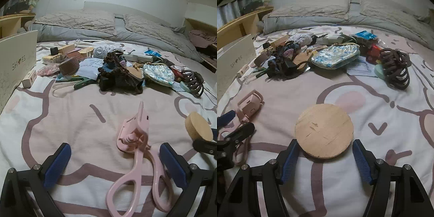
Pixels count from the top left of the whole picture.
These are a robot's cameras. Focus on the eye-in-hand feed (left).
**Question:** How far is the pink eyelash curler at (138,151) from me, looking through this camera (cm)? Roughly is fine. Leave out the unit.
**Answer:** 10

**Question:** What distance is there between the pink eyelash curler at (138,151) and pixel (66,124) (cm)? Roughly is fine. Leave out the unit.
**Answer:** 9

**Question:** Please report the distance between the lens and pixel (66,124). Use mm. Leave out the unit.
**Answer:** 124

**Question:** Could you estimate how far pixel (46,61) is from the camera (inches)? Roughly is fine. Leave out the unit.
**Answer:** 10

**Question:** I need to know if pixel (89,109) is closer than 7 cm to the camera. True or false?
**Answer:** false

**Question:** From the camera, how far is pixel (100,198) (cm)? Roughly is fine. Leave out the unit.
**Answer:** 7

